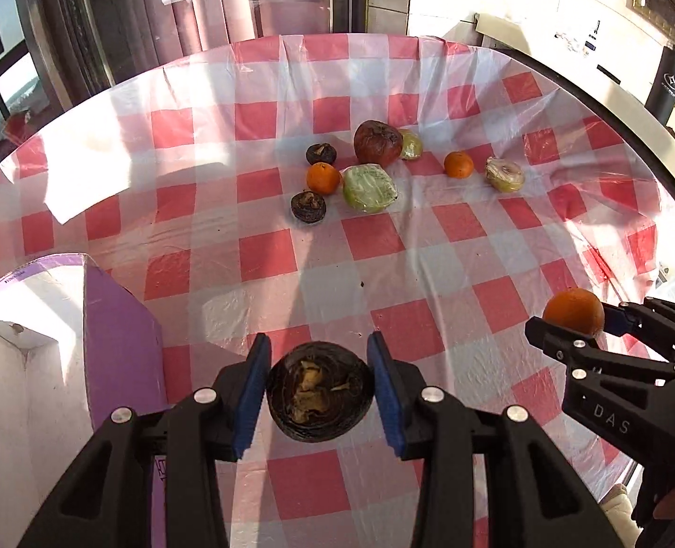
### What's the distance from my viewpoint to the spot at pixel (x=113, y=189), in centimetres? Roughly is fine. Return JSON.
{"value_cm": 30}

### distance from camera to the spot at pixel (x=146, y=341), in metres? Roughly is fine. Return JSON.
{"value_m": 0.20}

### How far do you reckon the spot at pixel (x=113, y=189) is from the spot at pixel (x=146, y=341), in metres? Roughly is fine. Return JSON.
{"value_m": 0.24}

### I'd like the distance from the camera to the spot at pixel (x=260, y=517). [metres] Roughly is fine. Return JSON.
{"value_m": 0.17}

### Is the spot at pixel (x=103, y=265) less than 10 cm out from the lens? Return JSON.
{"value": false}

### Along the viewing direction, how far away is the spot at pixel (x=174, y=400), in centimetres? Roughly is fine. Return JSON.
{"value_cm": 21}

